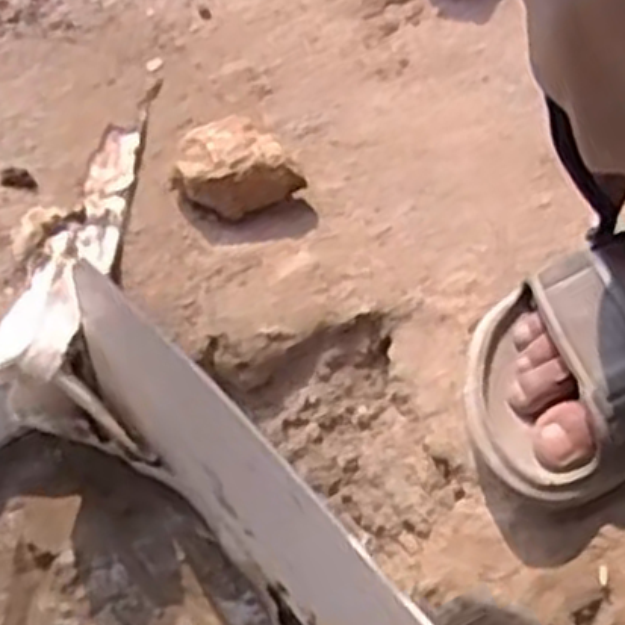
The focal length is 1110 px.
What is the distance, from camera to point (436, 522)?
565 millimetres

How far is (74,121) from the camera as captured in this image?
0.651m

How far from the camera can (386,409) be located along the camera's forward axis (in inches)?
23.44

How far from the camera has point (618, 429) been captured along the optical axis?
1.662ft

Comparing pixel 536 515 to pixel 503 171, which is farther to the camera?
pixel 503 171

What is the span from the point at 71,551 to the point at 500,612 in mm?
213

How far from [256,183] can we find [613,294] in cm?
20.1

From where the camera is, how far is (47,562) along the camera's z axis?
1.813 ft

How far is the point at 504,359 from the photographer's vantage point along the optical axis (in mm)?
554

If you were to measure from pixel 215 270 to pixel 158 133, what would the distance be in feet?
0.321

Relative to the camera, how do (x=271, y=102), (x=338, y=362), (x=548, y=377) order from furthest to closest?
(x=271, y=102), (x=338, y=362), (x=548, y=377)

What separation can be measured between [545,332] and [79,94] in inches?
12.23

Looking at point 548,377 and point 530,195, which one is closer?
point 548,377

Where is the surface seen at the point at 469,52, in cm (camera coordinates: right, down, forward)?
(9.8, -16.1, 68.0)

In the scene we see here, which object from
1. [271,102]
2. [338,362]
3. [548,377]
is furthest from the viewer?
[271,102]

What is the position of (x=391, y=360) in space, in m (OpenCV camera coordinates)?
(0.042, 0.026, 0.592)

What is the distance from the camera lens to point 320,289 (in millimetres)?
598

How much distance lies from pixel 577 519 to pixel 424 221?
189mm

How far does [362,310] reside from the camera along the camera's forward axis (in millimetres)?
593

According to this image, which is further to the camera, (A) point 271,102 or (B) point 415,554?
(A) point 271,102

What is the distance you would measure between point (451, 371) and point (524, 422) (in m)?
0.055

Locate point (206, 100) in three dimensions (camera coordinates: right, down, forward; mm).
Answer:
(-62, -125, 659)

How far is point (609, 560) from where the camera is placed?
1.719 feet
